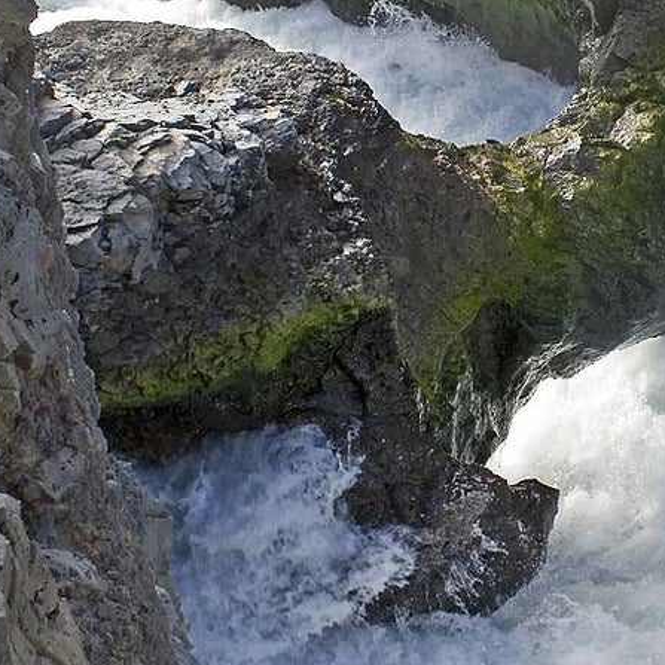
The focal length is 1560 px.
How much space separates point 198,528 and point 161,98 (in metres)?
2.81

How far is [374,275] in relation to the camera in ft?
30.9

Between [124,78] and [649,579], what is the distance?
4.70m

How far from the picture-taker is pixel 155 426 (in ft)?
31.2

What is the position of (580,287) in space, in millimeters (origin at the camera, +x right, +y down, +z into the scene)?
(1677, -300, 10465)

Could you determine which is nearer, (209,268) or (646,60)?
(209,268)

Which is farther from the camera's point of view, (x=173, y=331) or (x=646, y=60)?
(x=646, y=60)

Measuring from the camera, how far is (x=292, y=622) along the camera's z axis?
30.3 ft

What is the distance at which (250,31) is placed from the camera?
15.8 meters

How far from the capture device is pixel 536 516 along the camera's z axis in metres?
9.58

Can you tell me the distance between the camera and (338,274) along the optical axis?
940cm

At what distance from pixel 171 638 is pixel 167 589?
96 centimetres

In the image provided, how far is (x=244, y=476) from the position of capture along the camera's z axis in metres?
9.52

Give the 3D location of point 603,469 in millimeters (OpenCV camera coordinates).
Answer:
(1816, 916, 10463)

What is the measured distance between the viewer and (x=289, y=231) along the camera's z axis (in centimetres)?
948

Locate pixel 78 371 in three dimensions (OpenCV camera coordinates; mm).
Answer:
(-1057, 158, 6562)

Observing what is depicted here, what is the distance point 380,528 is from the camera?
945 centimetres

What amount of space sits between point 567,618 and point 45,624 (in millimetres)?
4779

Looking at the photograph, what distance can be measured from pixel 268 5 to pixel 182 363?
7642mm

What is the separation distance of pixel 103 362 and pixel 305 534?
1.58m
